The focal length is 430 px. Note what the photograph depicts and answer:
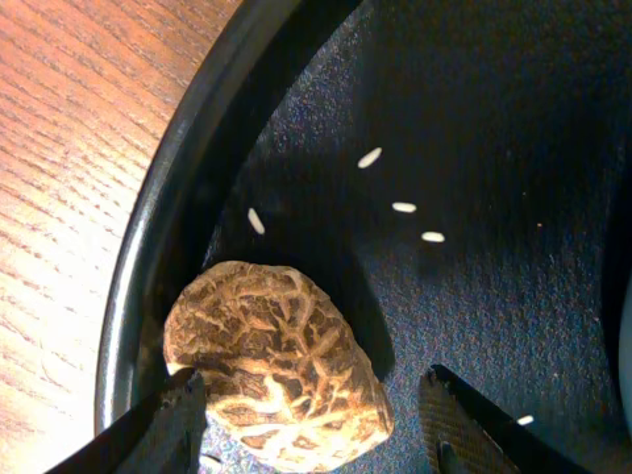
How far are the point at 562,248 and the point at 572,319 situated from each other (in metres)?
0.024

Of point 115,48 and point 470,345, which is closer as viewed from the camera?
point 115,48

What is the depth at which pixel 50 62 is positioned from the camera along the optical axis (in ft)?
0.322

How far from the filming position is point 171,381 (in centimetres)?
8.3

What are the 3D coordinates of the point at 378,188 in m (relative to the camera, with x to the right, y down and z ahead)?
(0.016, -0.012, 0.111)

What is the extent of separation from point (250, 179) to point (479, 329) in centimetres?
7.9

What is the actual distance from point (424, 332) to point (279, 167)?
0.063 m

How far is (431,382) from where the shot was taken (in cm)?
8.9

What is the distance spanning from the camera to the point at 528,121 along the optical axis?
111mm

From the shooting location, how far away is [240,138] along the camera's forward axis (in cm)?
10.0

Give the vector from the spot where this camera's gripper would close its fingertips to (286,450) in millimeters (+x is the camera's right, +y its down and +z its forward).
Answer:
(-5, 15, 1)

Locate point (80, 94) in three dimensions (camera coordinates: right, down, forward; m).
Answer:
(-0.056, -0.034, 0.100)

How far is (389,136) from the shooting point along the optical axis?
108 millimetres

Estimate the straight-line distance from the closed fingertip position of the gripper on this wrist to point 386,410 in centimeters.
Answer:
2.2

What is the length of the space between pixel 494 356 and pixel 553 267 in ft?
0.103

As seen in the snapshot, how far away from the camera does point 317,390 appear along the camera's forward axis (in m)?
0.093

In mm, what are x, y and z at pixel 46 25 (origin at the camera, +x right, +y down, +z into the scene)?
(-61, -48, 96)

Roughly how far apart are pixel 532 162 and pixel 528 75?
2.2 cm

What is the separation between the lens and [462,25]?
0.338ft

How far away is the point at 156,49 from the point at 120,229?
0.045m

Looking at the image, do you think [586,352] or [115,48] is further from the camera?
[586,352]

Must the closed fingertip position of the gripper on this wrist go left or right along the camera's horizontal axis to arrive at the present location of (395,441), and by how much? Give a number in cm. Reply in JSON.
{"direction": "right", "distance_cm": 2.6}

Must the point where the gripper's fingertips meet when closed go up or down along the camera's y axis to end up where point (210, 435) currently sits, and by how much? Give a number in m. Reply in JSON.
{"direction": "down", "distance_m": 0.023}

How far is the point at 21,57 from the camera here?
0.097 meters

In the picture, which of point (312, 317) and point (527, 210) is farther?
point (527, 210)
